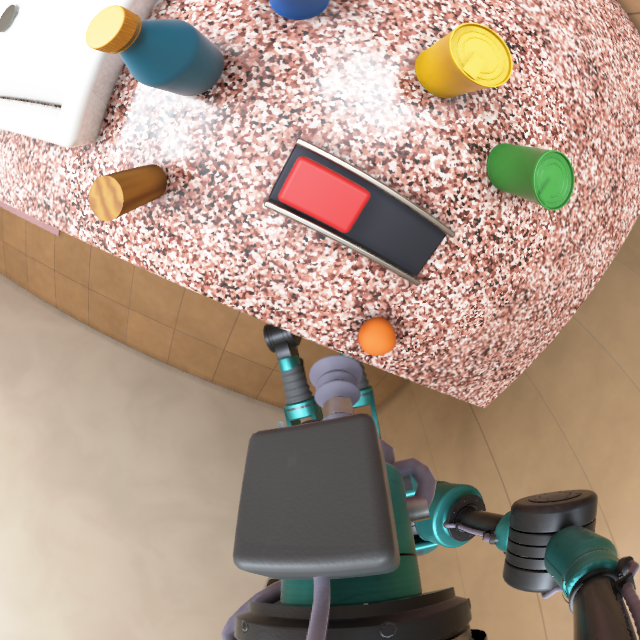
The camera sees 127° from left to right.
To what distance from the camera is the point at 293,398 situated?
2.821 feet

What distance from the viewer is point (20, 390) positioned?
86.2 cm

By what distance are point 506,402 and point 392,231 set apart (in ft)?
3.436

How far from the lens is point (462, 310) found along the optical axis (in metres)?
0.377

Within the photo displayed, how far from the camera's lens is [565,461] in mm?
625

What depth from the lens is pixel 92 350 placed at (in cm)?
131.9

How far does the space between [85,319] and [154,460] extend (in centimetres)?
99.1

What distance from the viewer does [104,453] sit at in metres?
0.976

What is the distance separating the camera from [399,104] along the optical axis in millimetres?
233

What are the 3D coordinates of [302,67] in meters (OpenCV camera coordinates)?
(-0.018, -0.253, 0.210)

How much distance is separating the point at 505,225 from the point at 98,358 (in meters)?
1.854

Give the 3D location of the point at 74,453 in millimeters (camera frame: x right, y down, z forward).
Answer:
(-1123, 611, 876)

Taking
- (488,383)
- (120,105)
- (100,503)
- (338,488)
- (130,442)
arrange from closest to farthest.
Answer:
(338,488) → (120,105) → (488,383) → (100,503) → (130,442)

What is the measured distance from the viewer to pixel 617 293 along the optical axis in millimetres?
628

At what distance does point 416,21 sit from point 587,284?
1.576 feet

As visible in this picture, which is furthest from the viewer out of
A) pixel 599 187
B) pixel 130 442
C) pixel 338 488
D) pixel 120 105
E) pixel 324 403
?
pixel 130 442

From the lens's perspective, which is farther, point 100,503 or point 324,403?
point 100,503

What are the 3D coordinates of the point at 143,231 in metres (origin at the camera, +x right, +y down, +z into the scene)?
(-0.221, -0.111, 0.302)

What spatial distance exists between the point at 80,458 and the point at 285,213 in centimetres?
142.0

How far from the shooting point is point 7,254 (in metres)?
1.072

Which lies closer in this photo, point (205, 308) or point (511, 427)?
point (511, 427)

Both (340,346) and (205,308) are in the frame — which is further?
(205,308)

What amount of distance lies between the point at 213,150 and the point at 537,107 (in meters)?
0.392
